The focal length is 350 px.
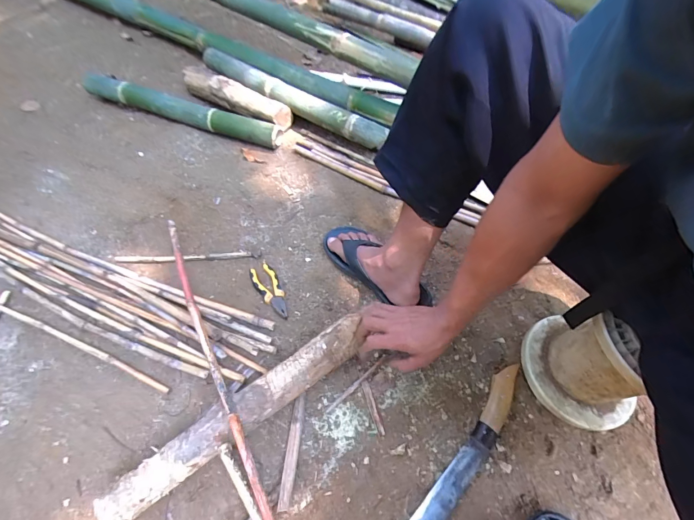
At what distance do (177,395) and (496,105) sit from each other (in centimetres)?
67.9

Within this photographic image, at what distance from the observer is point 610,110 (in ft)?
0.852

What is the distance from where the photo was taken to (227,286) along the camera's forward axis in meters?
0.781

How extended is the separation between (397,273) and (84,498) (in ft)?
2.038

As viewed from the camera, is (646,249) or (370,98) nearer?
(646,249)

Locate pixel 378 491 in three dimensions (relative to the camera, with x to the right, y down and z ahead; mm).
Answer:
(49, 366, 560)

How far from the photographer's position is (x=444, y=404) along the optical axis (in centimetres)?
63.2

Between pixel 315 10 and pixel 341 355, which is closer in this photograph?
pixel 341 355

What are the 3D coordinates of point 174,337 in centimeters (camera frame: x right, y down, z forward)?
(-32.8, 14.8, 67.6)

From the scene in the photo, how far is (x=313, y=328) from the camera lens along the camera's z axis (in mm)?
689

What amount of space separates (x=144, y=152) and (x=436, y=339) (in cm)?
95.2

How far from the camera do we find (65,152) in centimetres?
102.5

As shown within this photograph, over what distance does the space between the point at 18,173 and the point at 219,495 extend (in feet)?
3.237

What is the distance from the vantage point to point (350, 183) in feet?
3.084

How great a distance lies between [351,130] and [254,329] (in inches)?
22.48

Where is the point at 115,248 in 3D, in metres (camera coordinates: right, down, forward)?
(-0.542, -0.027, 0.831)

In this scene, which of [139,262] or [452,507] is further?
[139,262]

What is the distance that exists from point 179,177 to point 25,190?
0.389 m

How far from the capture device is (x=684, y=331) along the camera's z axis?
1.162 feet

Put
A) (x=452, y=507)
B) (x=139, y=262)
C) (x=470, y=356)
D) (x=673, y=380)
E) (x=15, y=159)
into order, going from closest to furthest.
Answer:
(x=673, y=380) → (x=452, y=507) → (x=470, y=356) → (x=139, y=262) → (x=15, y=159)

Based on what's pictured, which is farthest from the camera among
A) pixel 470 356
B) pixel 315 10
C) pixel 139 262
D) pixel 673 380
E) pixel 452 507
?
pixel 315 10

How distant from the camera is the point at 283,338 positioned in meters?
0.676

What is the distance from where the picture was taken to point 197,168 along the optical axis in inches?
38.23
